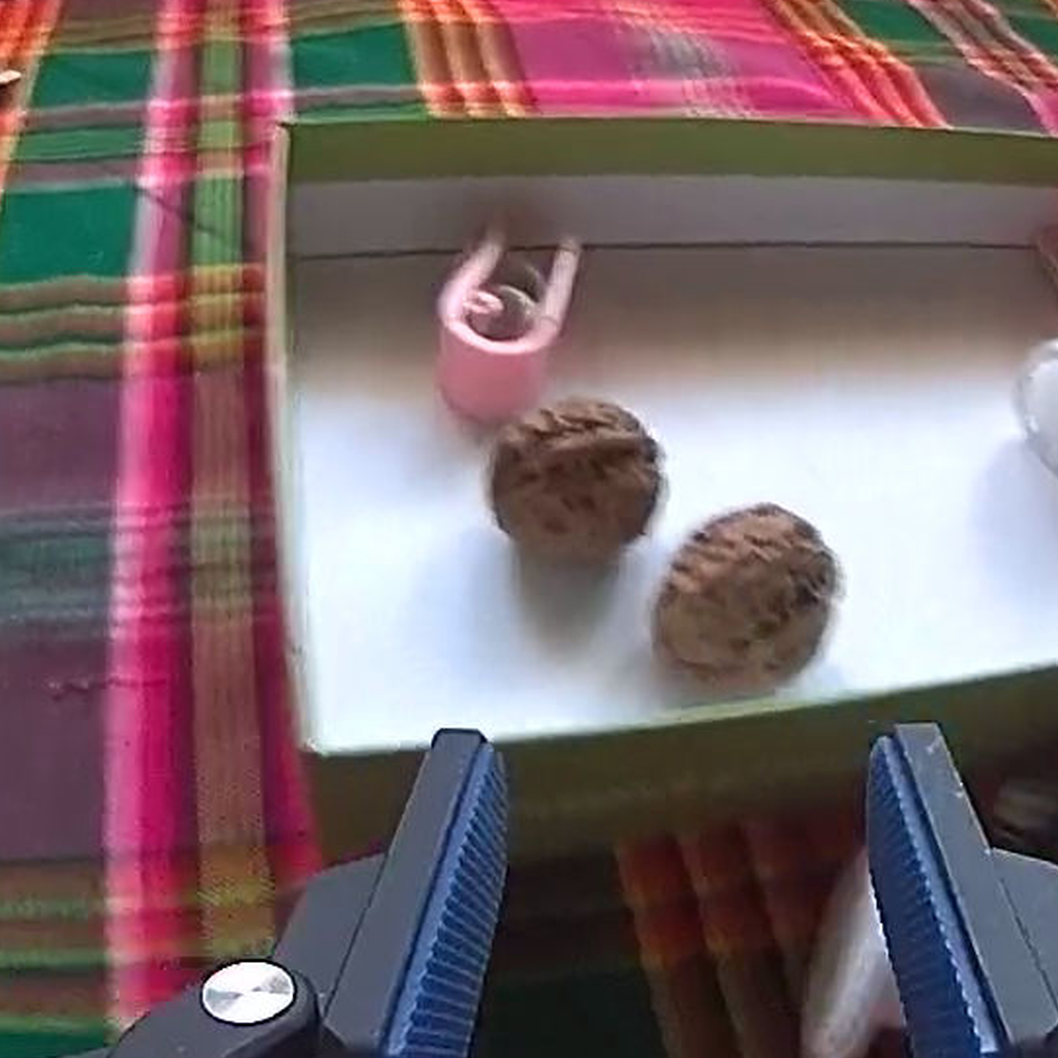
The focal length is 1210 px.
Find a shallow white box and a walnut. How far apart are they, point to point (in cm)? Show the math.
Shallow white box: at (816, 313), depth: about 27.0 cm
Walnut: at (752, 586), depth: about 17.9 cm
Offset across the image: about 5.5 cm
Depth offset = 27.0 - 17.9 = 9.1 cm
Straight-line distance = sqrt(offset across the image^2 + depth offset^2) = sqrt(5.5^2 + 9.1^2) = 10.6 cm
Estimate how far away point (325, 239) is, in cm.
24.9
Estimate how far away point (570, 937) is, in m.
0.163
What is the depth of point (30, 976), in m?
0.140
